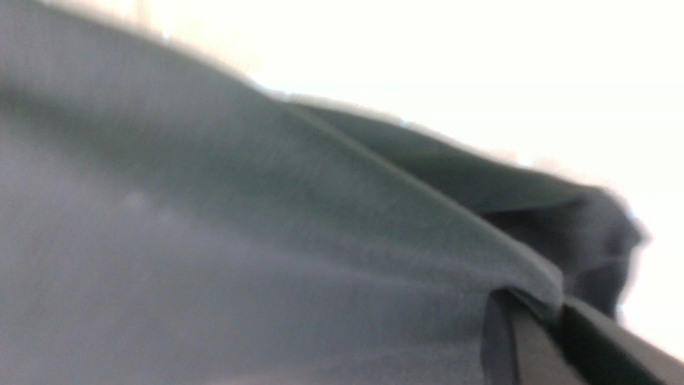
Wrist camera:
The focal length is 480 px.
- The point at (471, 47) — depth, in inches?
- 7.3in
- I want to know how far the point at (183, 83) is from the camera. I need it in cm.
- 18.9cm
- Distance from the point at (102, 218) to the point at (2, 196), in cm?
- 4.1cm
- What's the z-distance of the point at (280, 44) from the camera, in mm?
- 188mm
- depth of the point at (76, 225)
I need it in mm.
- 197mm
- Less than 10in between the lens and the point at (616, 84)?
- yes
